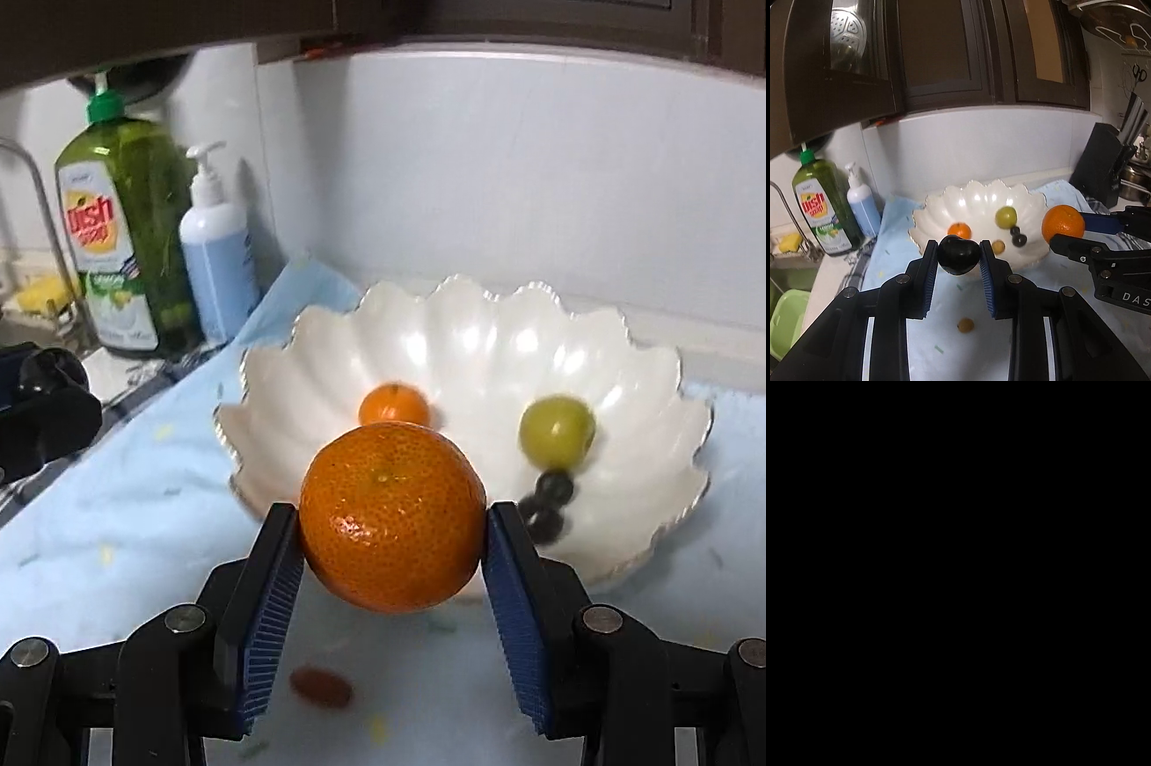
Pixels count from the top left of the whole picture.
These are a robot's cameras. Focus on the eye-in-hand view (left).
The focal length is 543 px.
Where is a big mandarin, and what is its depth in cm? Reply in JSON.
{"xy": [392, 517], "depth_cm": 10.5}
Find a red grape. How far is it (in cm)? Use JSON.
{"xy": [321, 686], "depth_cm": 21.6}
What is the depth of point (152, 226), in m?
0.413
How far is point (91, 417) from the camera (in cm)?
13.8
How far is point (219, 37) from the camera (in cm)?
26.9
